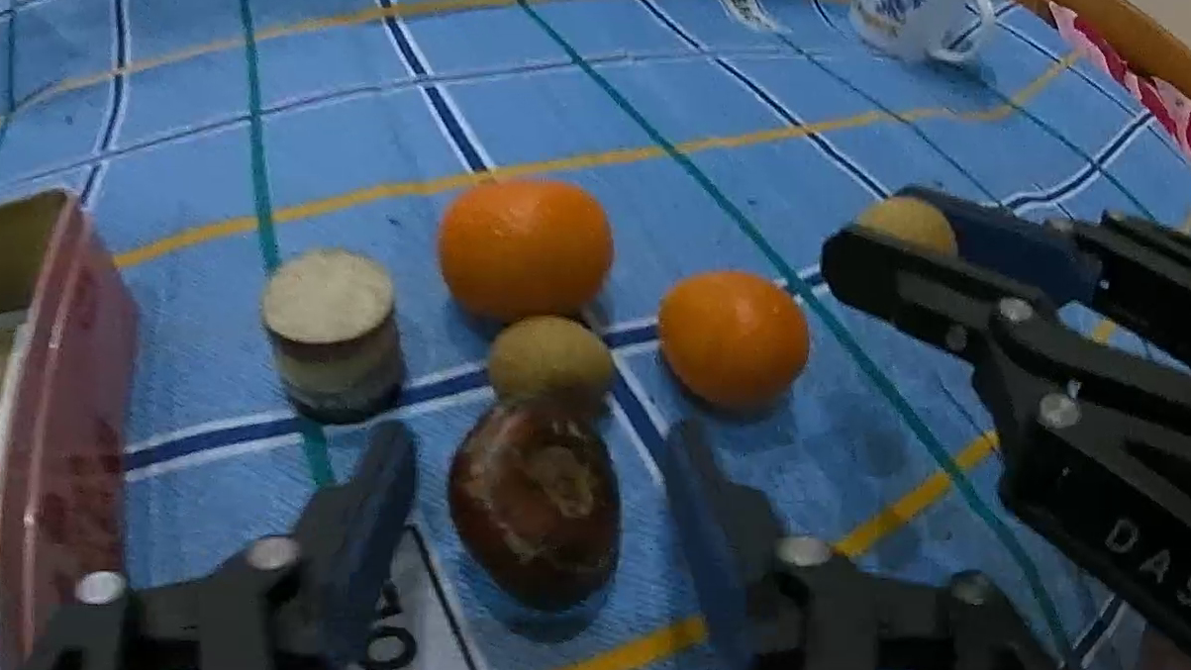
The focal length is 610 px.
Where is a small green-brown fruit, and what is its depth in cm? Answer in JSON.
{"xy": [551, 361], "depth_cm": 13.5}
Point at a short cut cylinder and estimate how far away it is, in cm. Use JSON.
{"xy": [332, 321], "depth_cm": 13.0}
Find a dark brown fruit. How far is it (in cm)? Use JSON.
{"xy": [537, 518], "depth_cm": 10.6}
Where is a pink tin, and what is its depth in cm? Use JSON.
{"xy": [59, 399], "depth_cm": 10.1}
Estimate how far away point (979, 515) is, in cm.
12.8
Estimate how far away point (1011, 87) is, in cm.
32.6
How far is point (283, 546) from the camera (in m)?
0.075
